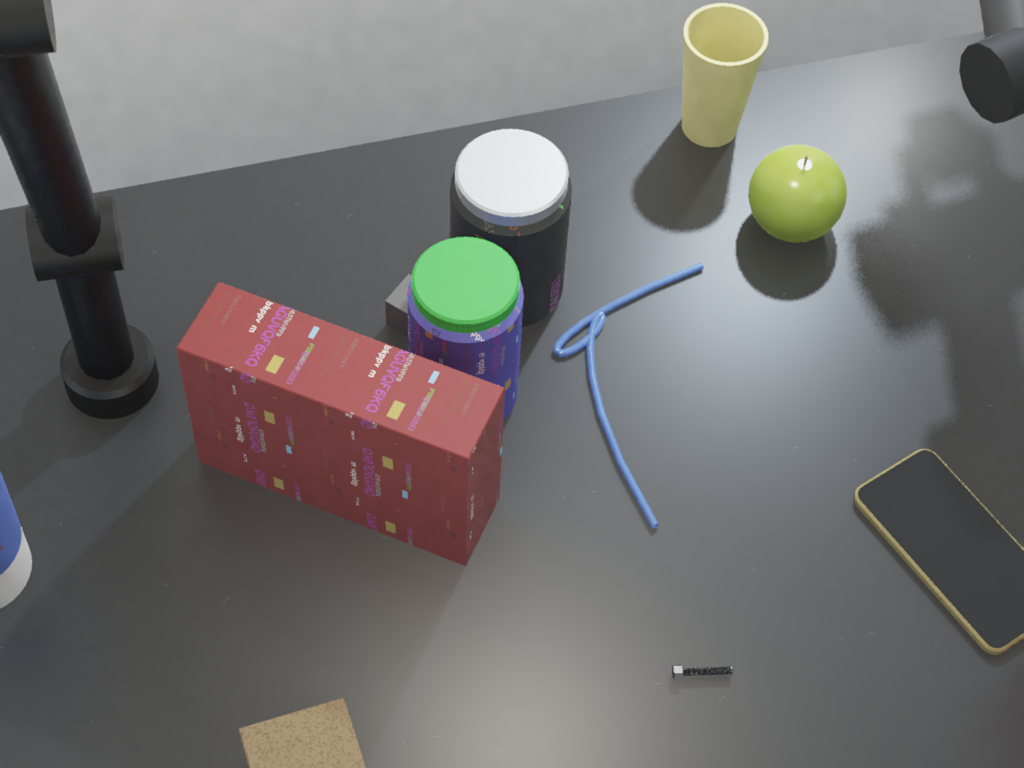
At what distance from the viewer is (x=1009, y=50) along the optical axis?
1.336m

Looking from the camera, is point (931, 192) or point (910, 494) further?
point (931, 192)

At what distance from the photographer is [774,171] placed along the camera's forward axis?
1488 mm

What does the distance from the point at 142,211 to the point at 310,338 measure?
1.025ft

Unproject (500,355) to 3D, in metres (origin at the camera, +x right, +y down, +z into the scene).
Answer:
(-0.008, -0.020, 1.343)

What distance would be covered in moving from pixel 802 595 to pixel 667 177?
1.287 ft

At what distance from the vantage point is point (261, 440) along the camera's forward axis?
1.334 m

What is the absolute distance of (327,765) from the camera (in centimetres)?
122.5

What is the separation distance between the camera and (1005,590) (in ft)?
4.447

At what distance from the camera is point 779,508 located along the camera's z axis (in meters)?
1.396

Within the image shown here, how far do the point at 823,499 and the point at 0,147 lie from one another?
3.130ft

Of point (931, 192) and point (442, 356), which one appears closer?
point (442, 356)

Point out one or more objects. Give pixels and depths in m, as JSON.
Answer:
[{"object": "bolt", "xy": [699, 671], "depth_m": 1.315}, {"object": "phone", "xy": [951, 546], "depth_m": 1.374}]

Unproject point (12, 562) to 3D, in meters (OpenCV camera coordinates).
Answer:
(-0.344, 0.123, 1.307)

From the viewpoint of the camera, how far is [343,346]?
1.282 metres

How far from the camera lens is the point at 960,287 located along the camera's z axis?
1514mm

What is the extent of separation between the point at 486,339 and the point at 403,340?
0.166 meters
